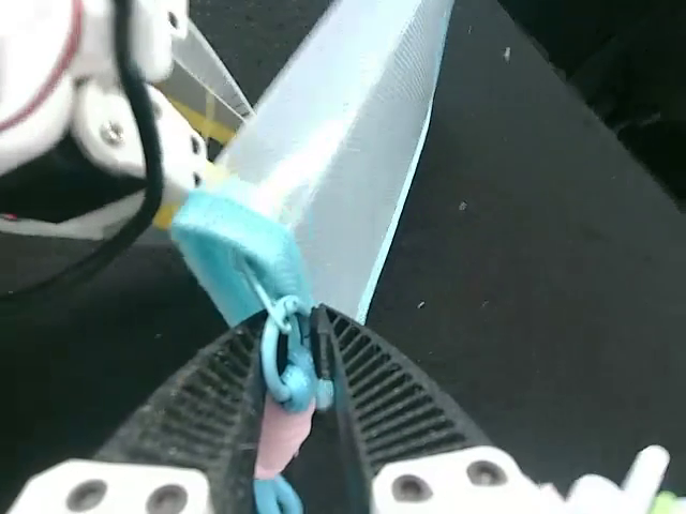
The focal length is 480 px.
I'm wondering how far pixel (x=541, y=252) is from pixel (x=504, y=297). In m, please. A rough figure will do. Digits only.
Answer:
0.05
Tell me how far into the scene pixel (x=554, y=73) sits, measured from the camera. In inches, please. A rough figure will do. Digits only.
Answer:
16
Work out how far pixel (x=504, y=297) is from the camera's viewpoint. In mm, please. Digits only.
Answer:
271
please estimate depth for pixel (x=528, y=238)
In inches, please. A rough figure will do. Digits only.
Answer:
12
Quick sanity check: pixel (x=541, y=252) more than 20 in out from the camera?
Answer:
no
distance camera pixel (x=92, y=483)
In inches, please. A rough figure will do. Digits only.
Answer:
3
